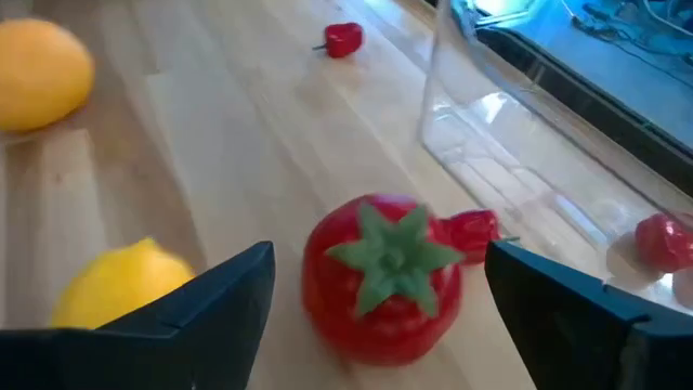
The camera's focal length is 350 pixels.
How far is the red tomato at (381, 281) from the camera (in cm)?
13.7
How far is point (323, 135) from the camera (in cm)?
25.7
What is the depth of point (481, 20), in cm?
37.5
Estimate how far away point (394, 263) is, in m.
0.129
